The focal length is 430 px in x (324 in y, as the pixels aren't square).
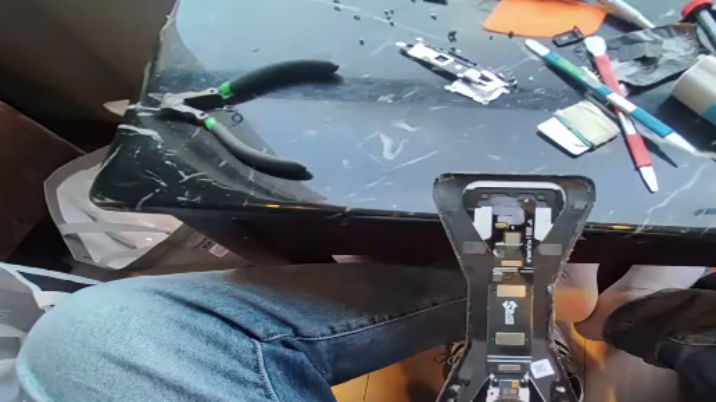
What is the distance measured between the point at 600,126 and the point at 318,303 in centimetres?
25.8

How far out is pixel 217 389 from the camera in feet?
0.835

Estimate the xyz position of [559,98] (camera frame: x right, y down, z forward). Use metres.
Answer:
(0.129, -0.087, 0.290)

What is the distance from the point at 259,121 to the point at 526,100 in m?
0.169

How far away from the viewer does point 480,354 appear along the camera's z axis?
0.522ft

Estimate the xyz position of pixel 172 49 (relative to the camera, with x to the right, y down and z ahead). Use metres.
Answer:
(-0.115, -0.124, 0.367)

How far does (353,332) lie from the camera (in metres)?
0.332

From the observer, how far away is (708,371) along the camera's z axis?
27.2 centimetres

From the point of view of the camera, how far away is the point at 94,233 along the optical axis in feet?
2.954

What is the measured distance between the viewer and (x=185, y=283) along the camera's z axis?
0.316 metres

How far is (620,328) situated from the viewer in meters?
0.375

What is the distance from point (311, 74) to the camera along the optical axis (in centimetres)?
33.4

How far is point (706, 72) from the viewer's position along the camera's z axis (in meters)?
0.252

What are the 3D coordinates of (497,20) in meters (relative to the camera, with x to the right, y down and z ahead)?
(0.099, -0.160, 0.338)
